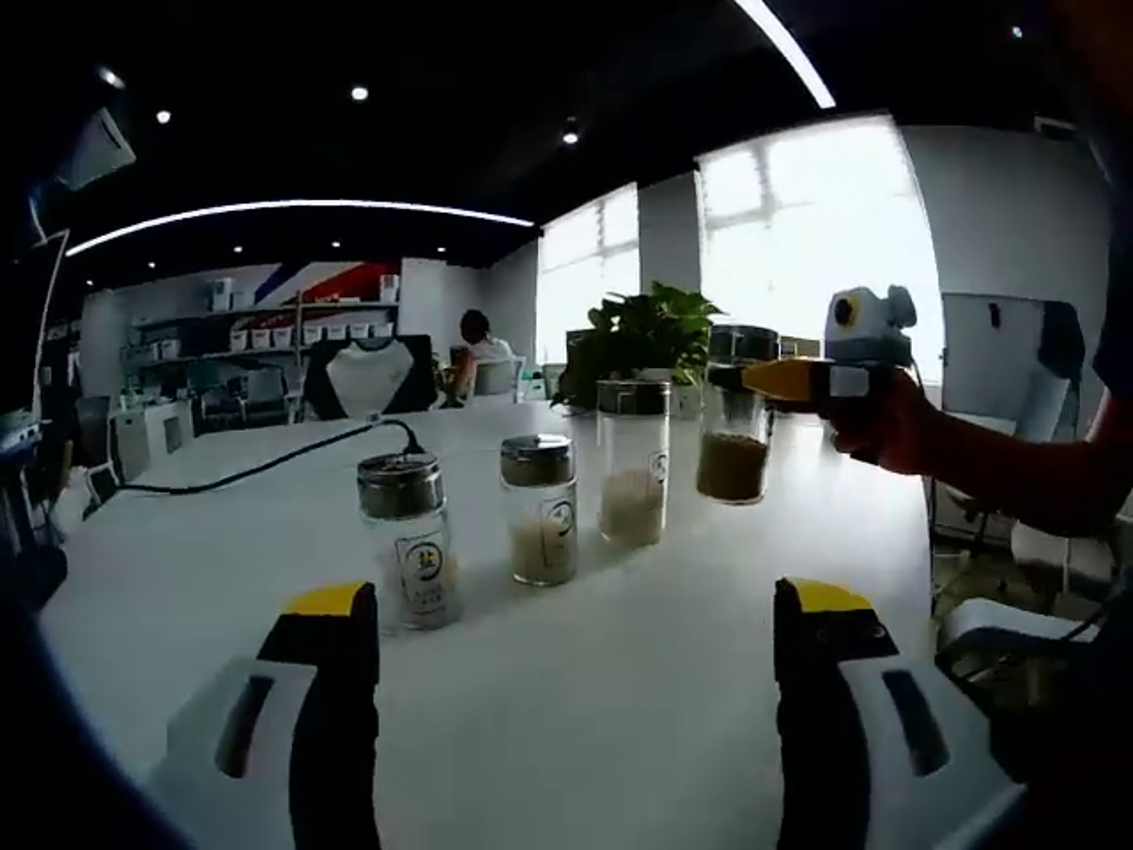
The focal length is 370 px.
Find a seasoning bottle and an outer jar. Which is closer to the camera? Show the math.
Seasoning bottle: at (537, 464), depth ≈ 20.4 cm
Outer jar: at (631, 406), depth ≈ 25.6 cm
Comparison: 20.4 < 25.6
Closer: seasoning bottle
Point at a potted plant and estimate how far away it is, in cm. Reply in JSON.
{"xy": [643, 335], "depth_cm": 91.4}
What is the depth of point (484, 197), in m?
3.580
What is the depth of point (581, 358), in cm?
109.4
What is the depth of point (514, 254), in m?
4.672
